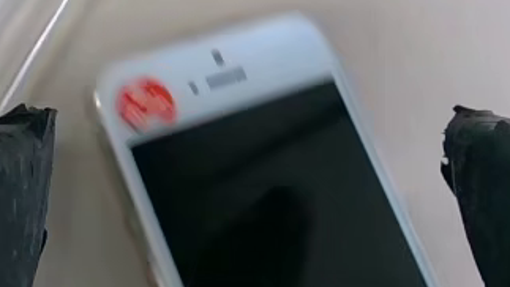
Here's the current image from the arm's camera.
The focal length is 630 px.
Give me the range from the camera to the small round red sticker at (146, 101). 0.12 metres.
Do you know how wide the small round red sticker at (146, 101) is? 0.01 metres.
